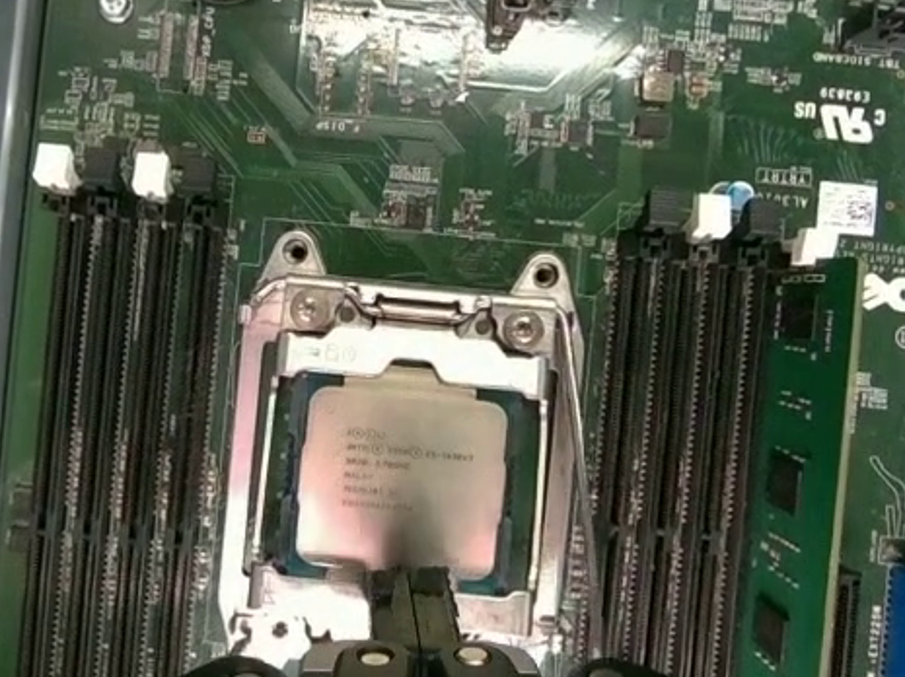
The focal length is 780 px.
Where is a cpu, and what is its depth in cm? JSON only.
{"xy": [396, 481], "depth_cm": 16.4}
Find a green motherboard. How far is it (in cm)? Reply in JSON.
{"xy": [388, 100], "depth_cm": 17.4}
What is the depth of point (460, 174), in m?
0.173
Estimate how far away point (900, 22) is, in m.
0.164
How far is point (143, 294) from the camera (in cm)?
17.0
